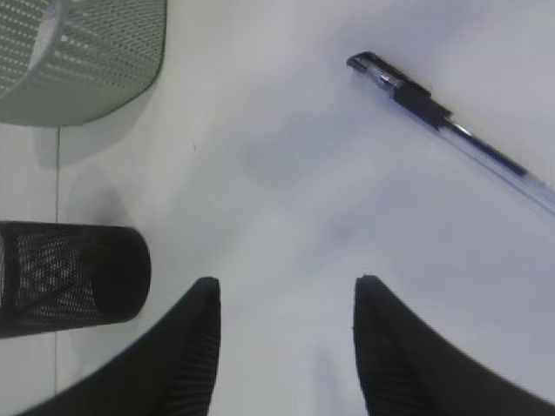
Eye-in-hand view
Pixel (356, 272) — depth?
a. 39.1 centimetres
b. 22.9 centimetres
b
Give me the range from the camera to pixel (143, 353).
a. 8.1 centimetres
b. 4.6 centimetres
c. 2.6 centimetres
a
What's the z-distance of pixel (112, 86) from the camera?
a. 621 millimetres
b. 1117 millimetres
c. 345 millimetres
c
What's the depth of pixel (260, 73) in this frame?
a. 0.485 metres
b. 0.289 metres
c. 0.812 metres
b
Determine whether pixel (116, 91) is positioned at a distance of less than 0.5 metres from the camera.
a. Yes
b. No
a
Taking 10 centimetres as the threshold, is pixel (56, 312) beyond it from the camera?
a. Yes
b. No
a
